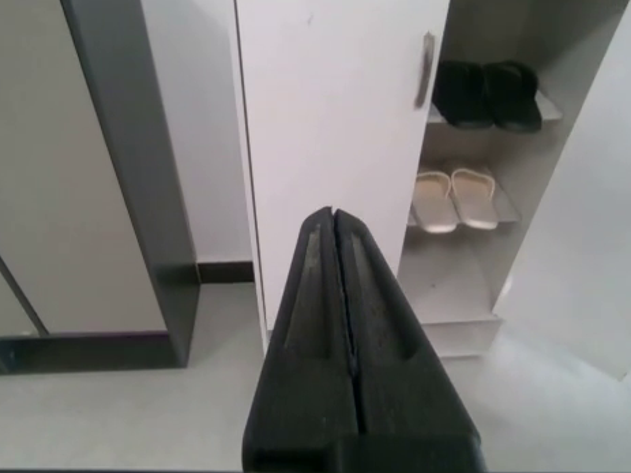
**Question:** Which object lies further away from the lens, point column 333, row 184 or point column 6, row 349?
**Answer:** point column 6, row 349

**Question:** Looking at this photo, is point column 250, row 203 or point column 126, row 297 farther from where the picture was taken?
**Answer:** point column 126, row 297

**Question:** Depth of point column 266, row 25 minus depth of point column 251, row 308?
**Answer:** -57.5 centimetres

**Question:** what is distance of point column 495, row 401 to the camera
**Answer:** 97.1 centimetres

